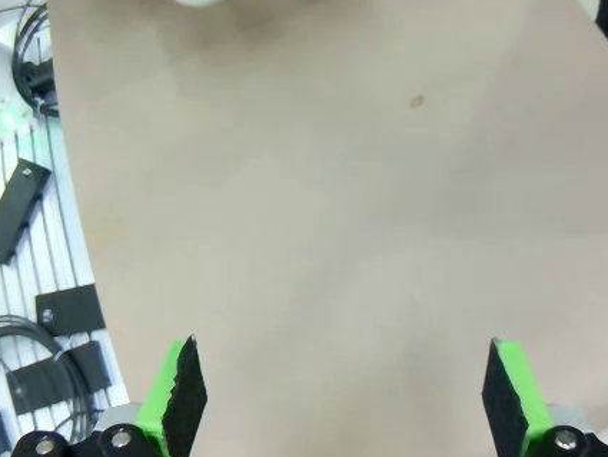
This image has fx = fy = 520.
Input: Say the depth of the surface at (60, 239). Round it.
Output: 65 centimeters
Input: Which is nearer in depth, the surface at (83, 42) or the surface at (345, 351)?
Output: the surface at (345, 351)
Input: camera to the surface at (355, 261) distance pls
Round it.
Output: 45 centimeters
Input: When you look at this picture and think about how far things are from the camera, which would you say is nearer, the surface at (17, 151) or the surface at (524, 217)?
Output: the surface at (524, 217)
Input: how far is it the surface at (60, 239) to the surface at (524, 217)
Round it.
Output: 57 centimeters
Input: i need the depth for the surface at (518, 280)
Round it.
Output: 43 centimeters
